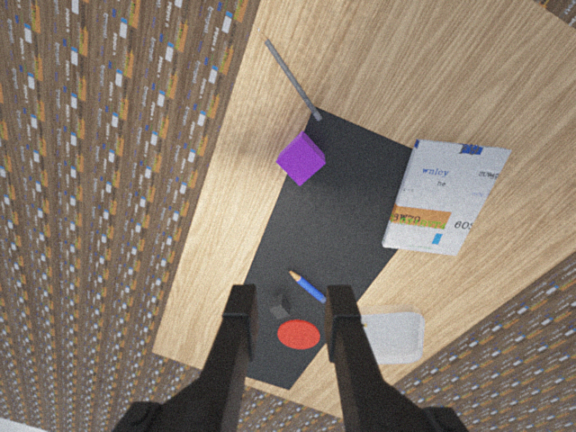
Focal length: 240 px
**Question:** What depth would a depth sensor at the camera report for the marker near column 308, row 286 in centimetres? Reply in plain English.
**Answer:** I'd estimate 47.0 cm.

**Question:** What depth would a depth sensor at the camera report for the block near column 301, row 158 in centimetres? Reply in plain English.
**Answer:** 31.9 cm, roughly.

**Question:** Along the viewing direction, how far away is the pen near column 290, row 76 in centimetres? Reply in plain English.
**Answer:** Looks like 30.9 cm.

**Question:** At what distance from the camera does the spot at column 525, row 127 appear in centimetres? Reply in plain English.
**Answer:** The camera is 32.0 cm from the spot at column 525, row 127.

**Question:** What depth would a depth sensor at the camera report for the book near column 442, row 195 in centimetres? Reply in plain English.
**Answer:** The depth is 36.1 cm.

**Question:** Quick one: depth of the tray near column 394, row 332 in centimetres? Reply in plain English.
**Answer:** That's 52.2 cm.

